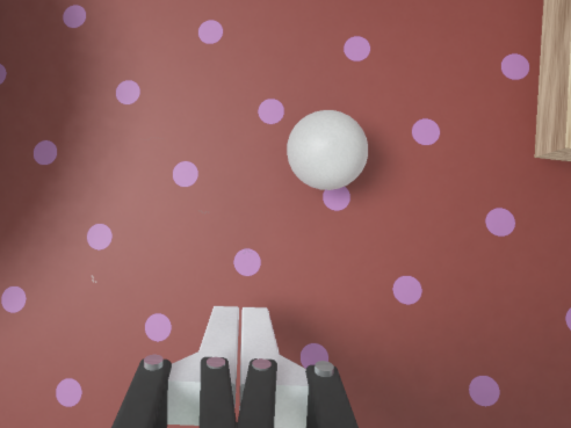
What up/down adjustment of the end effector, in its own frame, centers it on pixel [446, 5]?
Up: 10.7 cm
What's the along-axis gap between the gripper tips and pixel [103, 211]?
3.5 cm
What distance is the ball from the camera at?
15.4 cm
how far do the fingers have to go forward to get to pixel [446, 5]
4.5 cm
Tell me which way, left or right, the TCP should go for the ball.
Right
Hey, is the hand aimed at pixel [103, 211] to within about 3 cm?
No
